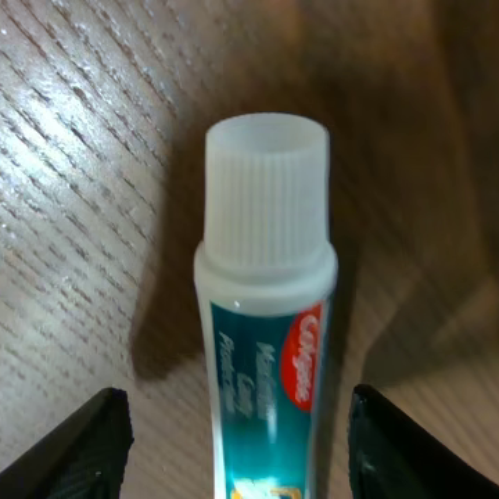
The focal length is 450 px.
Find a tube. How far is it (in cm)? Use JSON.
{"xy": [265, 254], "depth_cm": 6.0}
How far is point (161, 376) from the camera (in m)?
0.101
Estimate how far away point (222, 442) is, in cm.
8.2
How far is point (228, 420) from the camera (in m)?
0.077
